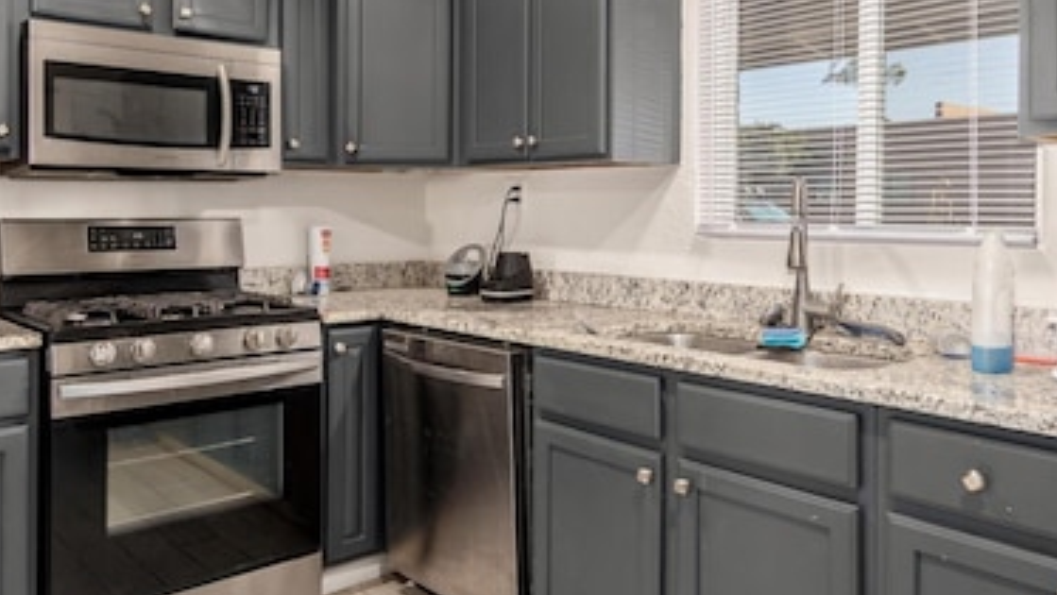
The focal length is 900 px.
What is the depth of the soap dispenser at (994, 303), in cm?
193.7
